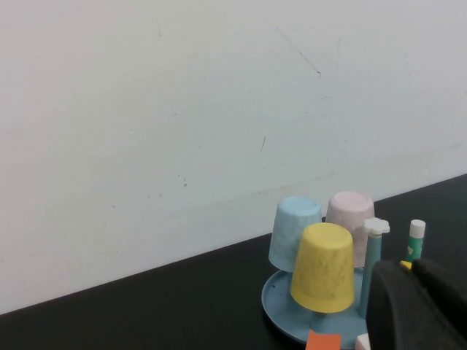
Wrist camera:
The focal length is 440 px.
object width the yellow cup @ (322, 286)	6.0 cm
est. length of the yellow cup @ (322, 286)	9.3 cm
est. distance the yellow cup @ (322, 286) to the light blue cup @ (297, 213)	12.7 cm
nearer the camera, the yellow cup @ (322, 286) or the light blue cup @ (297, 213)	the yellow cup
